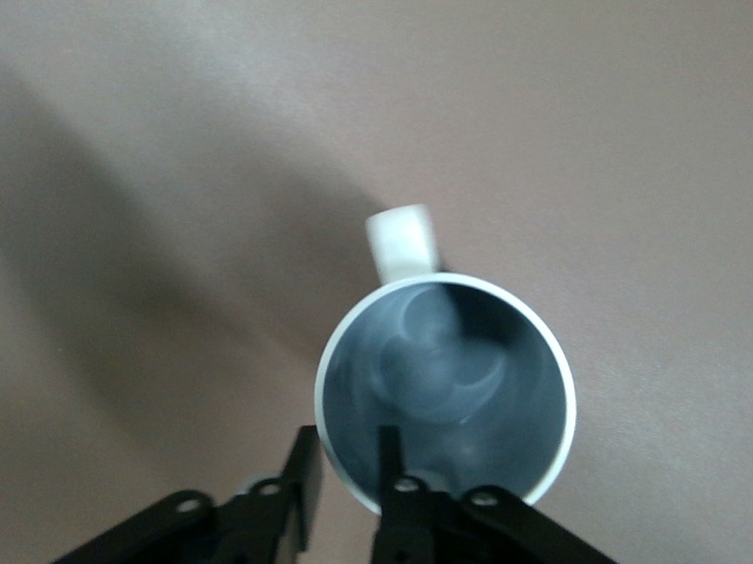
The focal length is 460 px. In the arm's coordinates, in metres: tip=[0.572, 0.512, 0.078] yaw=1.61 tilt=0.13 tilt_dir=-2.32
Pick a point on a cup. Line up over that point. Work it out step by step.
Cup: at (440, 355)
Going straight down, the gripper lands at: (349, 449)
Gap right in the image ~ 0.035 m
Gap up in the image ~ 0.027 m
Image right, in the arm's axes = (cos(yaw), sin(yaw)) = (cos(1.61), sin(1.61)) = (-0.039, 0.999)
Image up, in the arm's axes = (-sin(yaw), cos(yaw)) = (-0.999, -0.039)
Move = gap right * image right + gap up * image up = 0.035 * (-0.039, 0.999) + 0.027 * (-0.999, -0.039) = (-0.028, 0.034) m
Goal = tip + move = (0.572, 0.512) + (-0.028, 0.034) = (0.544, 0.546) m
Length of the move = sqrt((-0.028)**2 + 0.034**2) = 0.044 m
Lined up before the move (within 0.02 m)? 0.044 >= 0.02, so no
